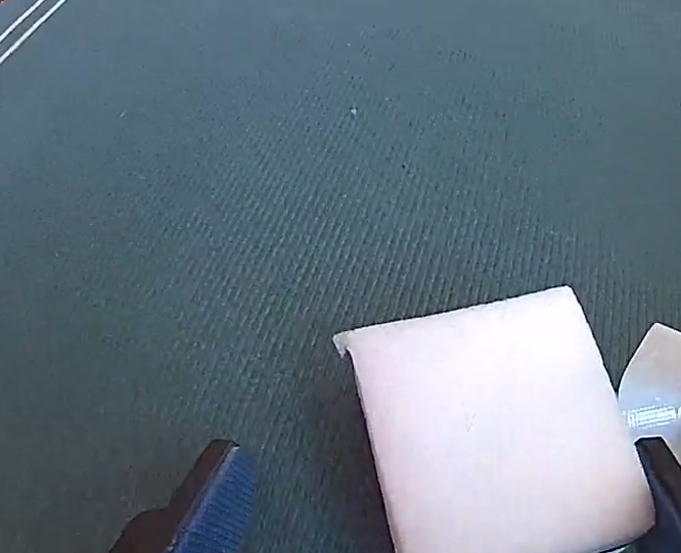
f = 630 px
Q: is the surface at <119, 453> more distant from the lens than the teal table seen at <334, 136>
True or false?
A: false
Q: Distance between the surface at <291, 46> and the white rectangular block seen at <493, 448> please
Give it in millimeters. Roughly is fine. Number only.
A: 170
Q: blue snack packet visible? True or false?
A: false
